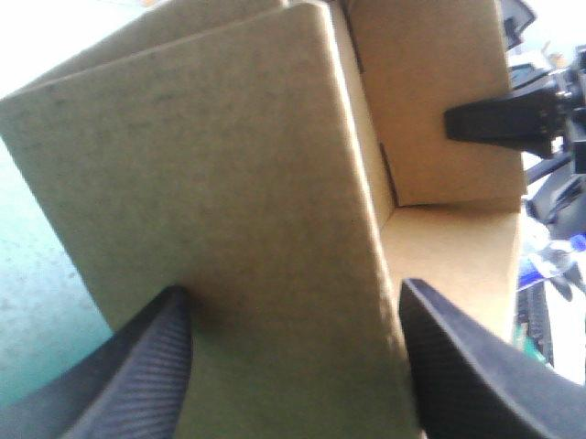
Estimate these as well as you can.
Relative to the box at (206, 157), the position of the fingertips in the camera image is lower.
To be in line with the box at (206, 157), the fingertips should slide 2 centimeters left.
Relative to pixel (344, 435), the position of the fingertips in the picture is higher.
